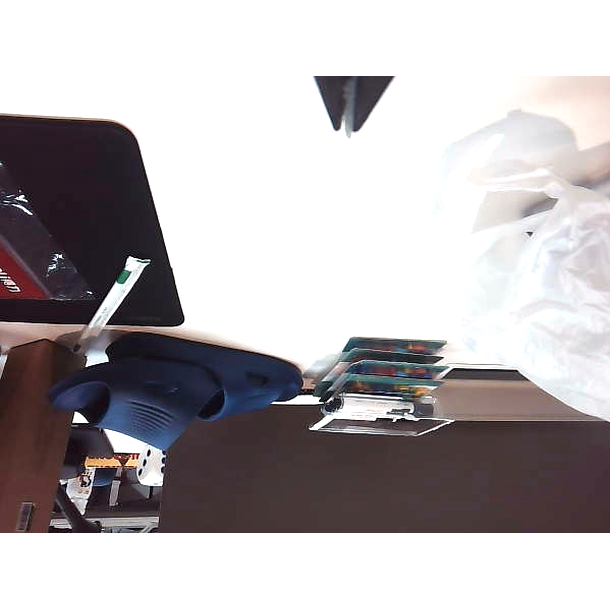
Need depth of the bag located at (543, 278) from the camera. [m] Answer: 0.293 m
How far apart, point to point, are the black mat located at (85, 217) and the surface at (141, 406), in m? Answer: 0.245 m
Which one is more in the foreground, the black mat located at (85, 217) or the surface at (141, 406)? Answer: the black mat located at (85, 217)
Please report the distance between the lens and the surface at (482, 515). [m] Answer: 0.715 m
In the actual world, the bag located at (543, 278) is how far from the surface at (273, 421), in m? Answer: 0.534 m
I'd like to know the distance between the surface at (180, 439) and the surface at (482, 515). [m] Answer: 0.474 m
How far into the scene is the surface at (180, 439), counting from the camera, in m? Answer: 0.709 m
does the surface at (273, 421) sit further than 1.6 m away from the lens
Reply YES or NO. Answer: NO
